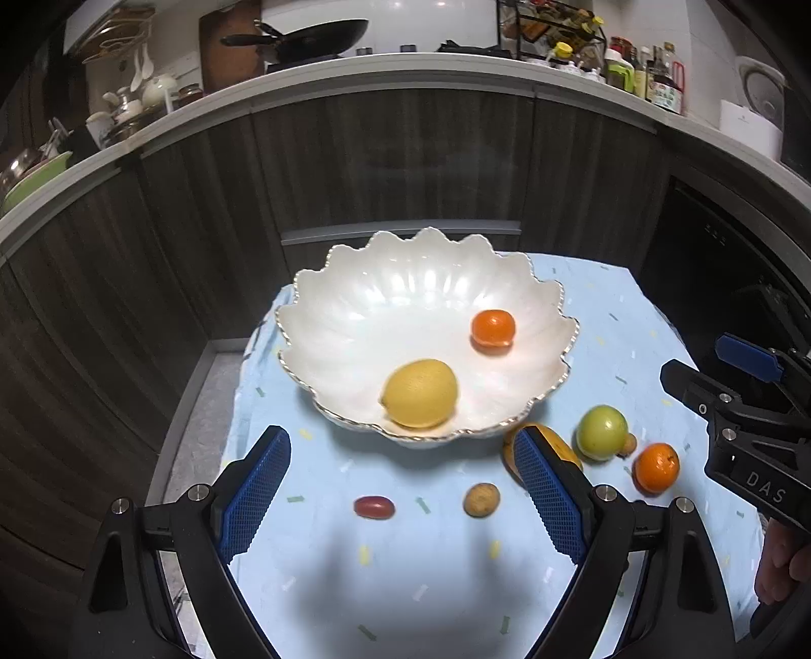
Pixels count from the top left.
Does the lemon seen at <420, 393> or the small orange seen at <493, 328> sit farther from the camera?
The small orange is deeper.

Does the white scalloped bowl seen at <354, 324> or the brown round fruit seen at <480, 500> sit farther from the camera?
The white scalloped bowl is deeper.

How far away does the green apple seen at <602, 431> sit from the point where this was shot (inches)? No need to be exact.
The depth is 8 in.

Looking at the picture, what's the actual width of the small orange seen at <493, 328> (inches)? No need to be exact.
Close to 2 in.

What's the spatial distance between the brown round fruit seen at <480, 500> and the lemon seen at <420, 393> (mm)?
The distance is about 93 mm.

